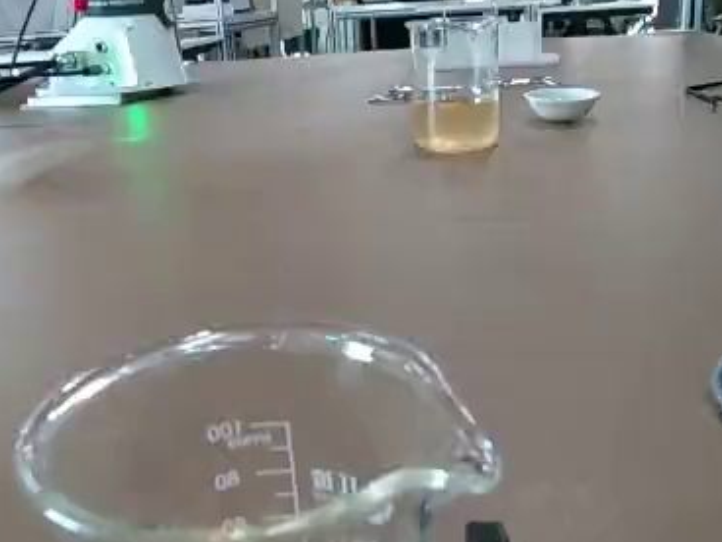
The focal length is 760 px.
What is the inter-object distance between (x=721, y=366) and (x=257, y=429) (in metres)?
0.157

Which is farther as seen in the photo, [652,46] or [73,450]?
[652,46]

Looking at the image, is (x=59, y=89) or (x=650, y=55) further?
(x=650, y=55)

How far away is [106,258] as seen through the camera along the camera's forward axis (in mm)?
411

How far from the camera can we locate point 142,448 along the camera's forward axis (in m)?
0.128

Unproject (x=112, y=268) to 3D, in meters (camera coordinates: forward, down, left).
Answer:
(0.392, -0.001, 0.128)

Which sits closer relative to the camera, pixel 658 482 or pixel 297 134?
pixel 658 482

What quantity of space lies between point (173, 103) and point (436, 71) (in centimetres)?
56.3

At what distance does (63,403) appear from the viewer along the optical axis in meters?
0.120

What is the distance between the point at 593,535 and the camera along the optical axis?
7.16 inches

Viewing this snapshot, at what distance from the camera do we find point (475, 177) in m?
0.530

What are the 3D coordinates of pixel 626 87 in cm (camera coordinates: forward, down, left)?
(90.1, -21.8, -31.5)

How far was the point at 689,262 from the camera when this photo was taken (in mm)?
351

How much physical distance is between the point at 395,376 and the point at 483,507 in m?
0.081

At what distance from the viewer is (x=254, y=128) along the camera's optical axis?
0.801m

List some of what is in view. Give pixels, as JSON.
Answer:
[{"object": "glass beaker", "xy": [257, 487]}]

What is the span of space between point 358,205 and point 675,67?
0.759m

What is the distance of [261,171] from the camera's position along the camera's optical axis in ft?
1.955
